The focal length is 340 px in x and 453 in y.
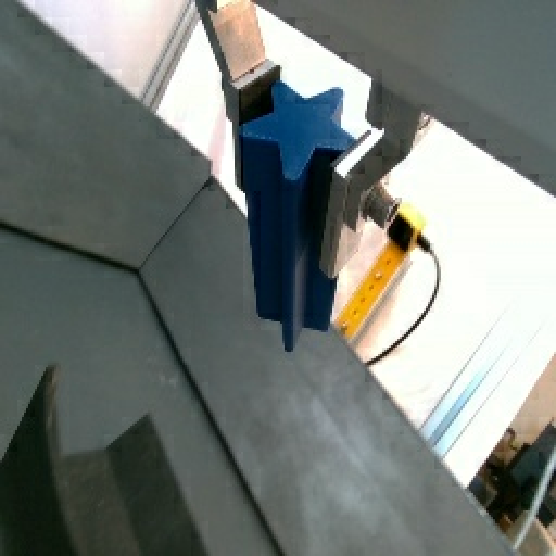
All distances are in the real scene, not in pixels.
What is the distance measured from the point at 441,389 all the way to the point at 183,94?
818 millimetres

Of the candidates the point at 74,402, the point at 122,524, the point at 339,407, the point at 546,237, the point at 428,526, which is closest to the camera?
the point at 122,524

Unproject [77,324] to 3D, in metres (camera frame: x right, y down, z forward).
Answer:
(-0.215, 0.037, 0.374)

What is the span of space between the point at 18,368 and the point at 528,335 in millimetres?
565

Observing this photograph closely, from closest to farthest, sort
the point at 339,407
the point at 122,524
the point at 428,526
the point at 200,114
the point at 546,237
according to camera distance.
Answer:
the point at 122,524 → the point at 428,526 → the point at 339,407 → the point at 546,237 → the point at 200,114

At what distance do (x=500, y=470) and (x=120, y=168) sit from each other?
5272mm

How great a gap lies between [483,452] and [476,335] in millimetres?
121

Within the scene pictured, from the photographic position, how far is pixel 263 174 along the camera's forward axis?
12.7 cm

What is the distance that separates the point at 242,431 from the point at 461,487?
10.23 inches

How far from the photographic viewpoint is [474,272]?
50.5 centimetres

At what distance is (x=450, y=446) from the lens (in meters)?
0.449

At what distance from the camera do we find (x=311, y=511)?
367mm

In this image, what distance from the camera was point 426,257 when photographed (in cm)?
55.2

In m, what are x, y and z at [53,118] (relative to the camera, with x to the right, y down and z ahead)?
(-0.281, -0.157, 0.434)

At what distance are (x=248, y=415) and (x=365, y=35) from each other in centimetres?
38.3

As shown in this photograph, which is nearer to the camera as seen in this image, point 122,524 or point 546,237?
point 122,524

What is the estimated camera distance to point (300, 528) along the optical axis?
0.358 meters

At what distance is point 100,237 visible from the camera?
0.486 metres

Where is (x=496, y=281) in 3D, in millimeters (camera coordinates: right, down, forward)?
(327, 1, 491)

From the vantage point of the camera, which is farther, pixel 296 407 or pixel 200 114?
pixel 200 114

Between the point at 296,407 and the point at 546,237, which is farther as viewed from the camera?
the point at 546,237

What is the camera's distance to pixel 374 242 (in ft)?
1.900

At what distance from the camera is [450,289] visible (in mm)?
517
